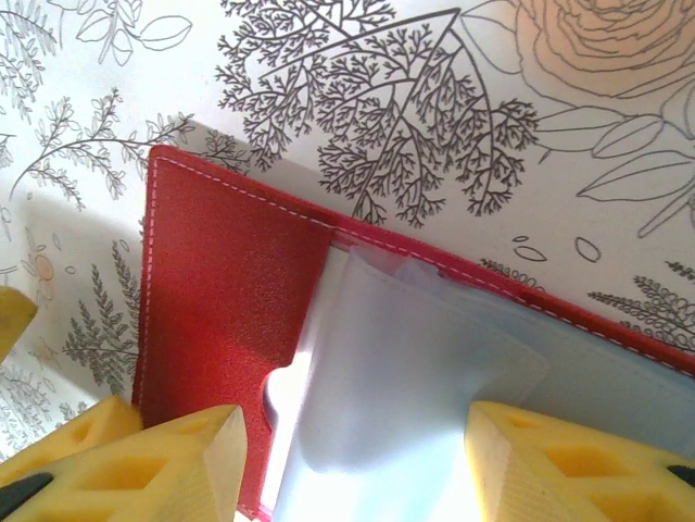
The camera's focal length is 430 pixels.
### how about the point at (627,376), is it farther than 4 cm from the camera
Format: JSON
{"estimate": true}

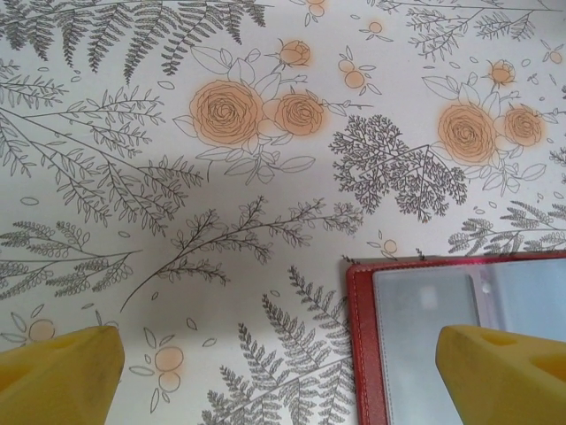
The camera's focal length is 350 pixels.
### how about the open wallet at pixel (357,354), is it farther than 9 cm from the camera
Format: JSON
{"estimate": true}

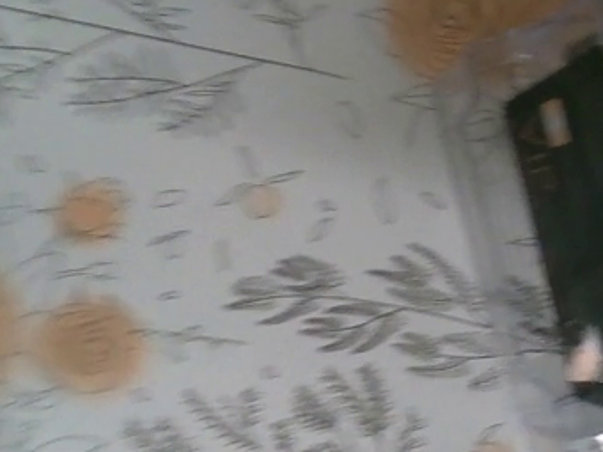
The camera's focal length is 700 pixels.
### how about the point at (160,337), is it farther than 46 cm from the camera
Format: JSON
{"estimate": false}

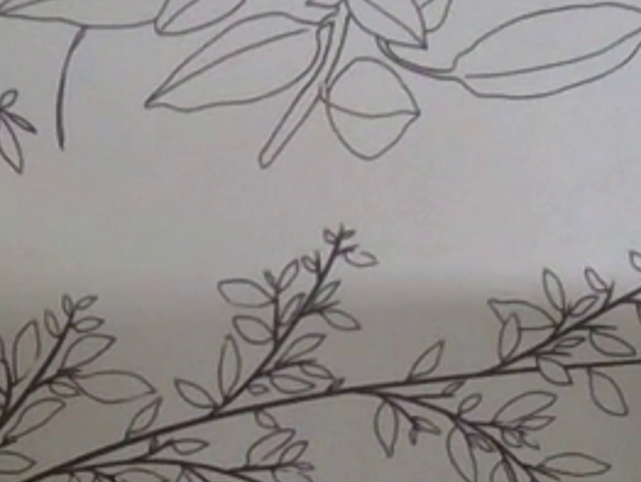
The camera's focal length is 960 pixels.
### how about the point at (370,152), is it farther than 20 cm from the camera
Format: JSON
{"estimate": false}

